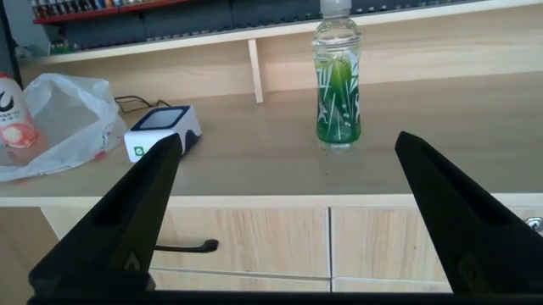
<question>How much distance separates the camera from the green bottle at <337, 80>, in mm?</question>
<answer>~386 mm</answer>
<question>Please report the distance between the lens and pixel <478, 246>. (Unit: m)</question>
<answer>~0.073 m</answer>
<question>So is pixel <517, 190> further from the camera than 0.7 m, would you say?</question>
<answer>No</answer>
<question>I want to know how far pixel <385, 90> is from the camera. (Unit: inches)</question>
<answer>~27.2 in</answer>
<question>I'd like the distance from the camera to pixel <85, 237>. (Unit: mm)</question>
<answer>~69 mm</answer>
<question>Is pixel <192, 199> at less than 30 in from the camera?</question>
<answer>Yes</answer>
